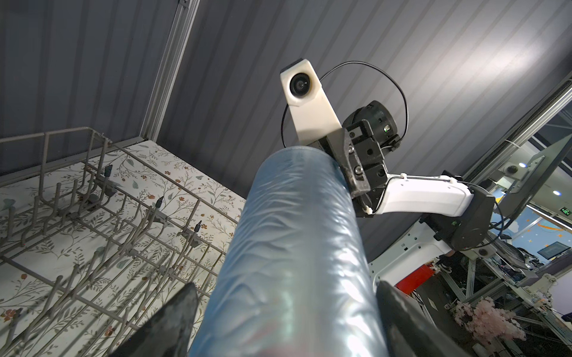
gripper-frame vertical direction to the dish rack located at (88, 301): down
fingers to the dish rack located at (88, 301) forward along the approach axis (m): 0.119
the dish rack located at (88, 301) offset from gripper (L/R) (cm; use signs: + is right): -27.4
